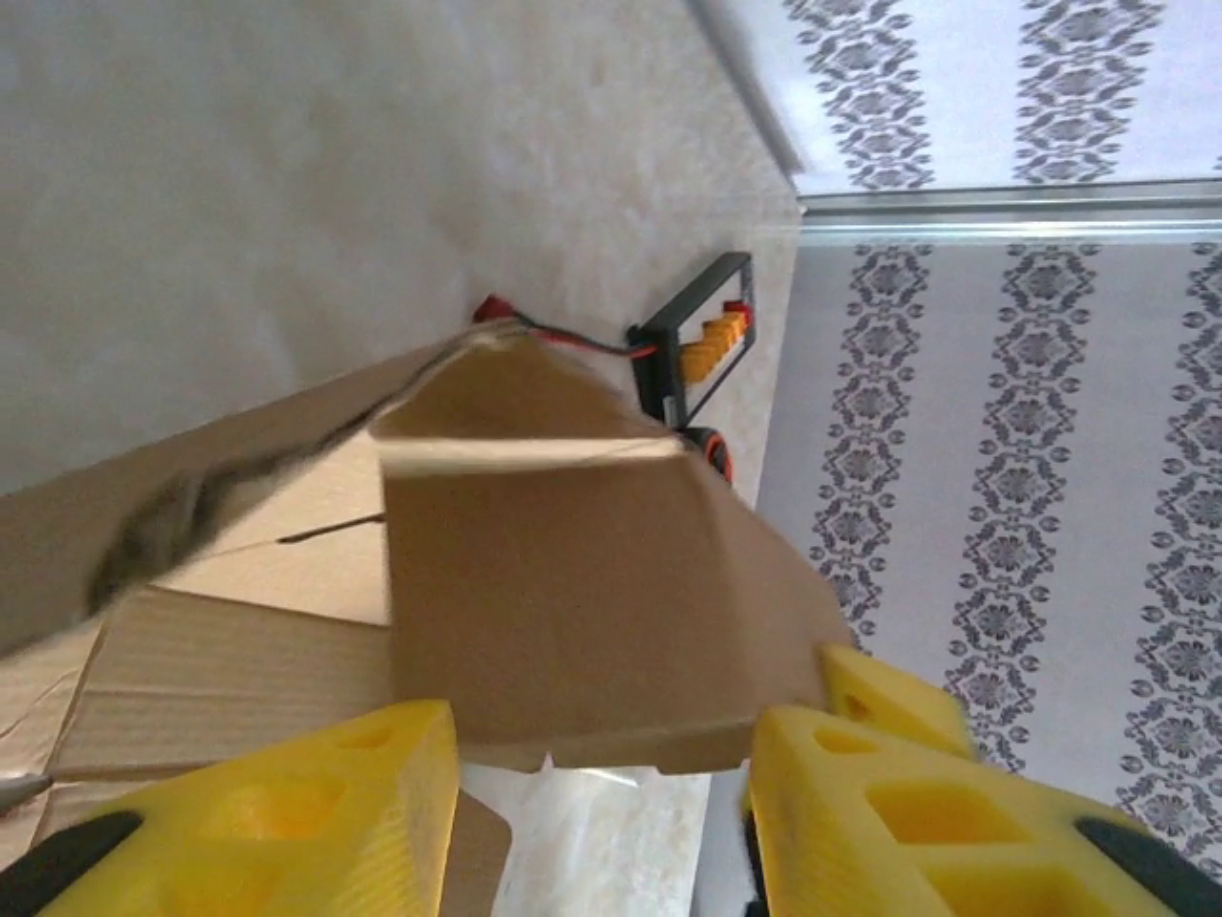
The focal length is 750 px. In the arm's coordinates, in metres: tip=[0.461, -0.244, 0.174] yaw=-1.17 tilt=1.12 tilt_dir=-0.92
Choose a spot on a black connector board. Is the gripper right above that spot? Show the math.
Black connector board: pixel (694, 335)
Going straight down, the gripper lands at: (519, 713)
Gap right in the image ≈ 0.361 m
Gap up in the image ≈ 0.027 m
Image right, in the arm's axes = (cos(yaw), sin(yaw)) = (cos(-1.17), sin(-1.17)) = (0.390, -0.921)
Image up, in the arm's axes = (-sin(yaw), cos(yaw)) = (0.921, 0.390)
Move = gap right × image right + gap up × image up = 0.361 × (0.390, -0.921) + 0.027 × (0.921, 0.390) = (0.166, -0.322) m
Target = tip + move = (0.461, -0.244) + (0.166, -0.322) = (0.627, -0.566) m
Length of the move = √(0.166² + (-0.322)²) = 0.362 m
Lined up (within 0.02 m)? 0.362 ≥ 0.02, so no
